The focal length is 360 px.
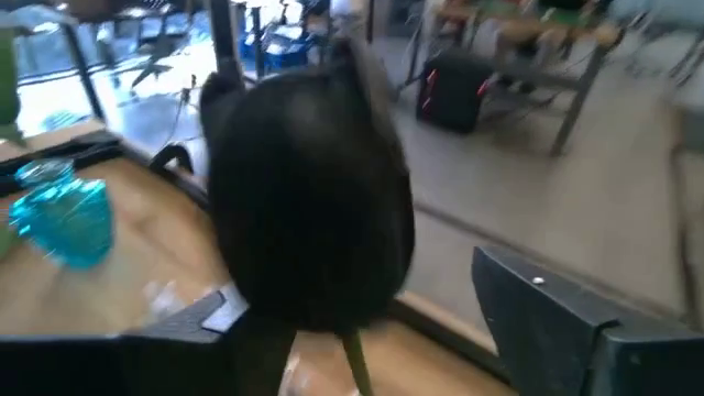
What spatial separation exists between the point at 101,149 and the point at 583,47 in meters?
3.458

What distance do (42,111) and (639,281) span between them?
12.811 feet

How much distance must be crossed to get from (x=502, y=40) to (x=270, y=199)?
3.453 metres

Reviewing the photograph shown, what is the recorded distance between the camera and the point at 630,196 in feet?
8.061

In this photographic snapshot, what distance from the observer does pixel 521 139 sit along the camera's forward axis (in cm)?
305.5

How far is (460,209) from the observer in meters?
2.164

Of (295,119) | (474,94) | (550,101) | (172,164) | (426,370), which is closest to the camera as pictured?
(295,119)

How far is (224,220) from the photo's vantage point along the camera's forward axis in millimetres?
67

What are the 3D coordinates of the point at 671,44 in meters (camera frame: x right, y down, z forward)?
(4.095, -2.045, 4.668)

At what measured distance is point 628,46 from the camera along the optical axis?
4.787m

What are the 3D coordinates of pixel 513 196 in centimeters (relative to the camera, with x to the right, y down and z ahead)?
(99.9, -2.2, 233.3)

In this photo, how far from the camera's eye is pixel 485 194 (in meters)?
2.327

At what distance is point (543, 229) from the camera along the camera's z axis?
207.7 cm

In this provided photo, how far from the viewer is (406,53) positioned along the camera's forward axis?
3729mm

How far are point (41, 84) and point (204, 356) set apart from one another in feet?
13.052

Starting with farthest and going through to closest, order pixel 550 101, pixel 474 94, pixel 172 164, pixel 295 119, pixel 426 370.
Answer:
pixel 550 101 > pixel 474 94 > pixel 172 164 > pixel 426 370 > pixel 295 119

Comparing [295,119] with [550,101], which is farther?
[550,101]

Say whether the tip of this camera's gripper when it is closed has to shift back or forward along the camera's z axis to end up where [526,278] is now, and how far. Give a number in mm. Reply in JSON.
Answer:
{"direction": "back", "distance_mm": 29}

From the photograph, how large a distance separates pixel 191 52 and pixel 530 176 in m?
3.133

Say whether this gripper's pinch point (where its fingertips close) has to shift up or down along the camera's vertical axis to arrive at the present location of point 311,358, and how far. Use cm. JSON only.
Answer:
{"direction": "down", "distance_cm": 14.4}

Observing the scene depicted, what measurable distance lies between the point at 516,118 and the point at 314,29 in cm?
249.4

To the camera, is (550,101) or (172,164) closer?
(172,164)

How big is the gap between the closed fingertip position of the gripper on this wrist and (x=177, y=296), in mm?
389

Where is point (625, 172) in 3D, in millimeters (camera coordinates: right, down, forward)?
(2046, -213, 2735)

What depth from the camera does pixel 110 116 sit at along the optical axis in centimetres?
264.2

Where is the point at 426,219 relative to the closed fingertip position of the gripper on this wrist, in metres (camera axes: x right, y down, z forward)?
(0.367, 0.095, 1.943)
